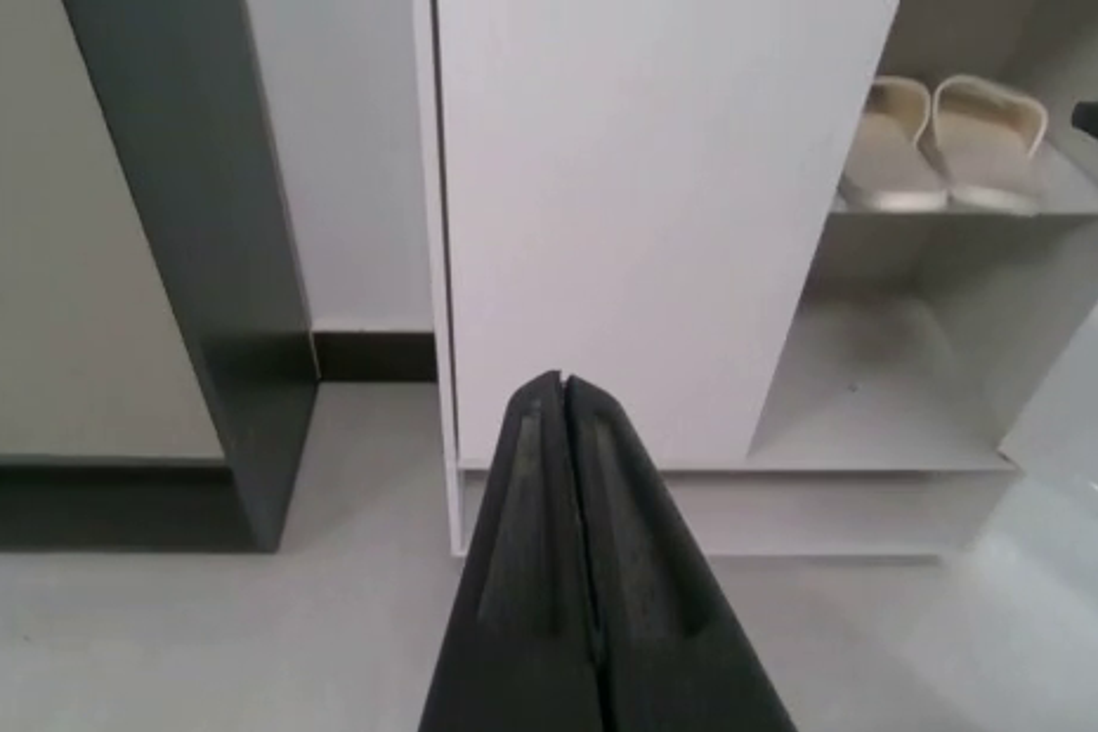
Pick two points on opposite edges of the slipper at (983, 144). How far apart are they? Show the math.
Actual size ≈ 7.7 cm
Edge pixels: (929, 139), (1035, 149)
Apparent size = √((1035 - 929)² + (149 - 139)²) = 106 px
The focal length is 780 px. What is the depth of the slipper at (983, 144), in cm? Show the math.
Distance = focal length · actual size / apparent size = 780 · 7.7 / 106 = 56.7 cm
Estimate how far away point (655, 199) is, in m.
0.45
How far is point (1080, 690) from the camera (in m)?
0.63
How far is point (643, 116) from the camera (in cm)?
41.8
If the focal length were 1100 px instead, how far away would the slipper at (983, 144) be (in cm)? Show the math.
Distance = focal length · actual size / apparent size = 1100 · 7.7 / 106 = 79.9 cm
